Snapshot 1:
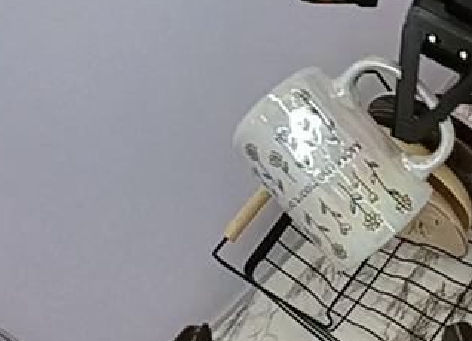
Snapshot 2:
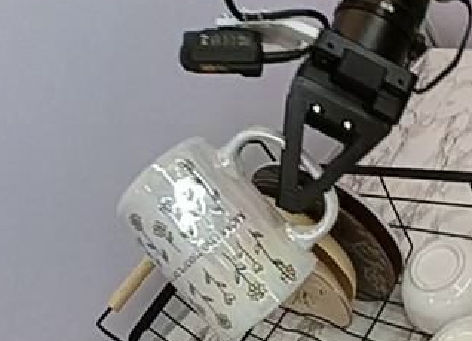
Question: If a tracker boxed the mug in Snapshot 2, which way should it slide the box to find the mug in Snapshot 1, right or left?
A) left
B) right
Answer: B)

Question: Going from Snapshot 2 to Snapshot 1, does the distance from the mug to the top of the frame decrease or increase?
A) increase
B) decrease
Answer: B)

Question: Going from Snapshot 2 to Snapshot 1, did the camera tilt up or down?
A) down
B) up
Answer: A)

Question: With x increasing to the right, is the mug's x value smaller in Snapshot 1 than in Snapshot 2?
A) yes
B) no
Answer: B)

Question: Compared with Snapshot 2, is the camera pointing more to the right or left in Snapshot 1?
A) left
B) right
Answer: A)

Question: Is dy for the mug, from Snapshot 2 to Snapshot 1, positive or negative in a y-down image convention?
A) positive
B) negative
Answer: B)

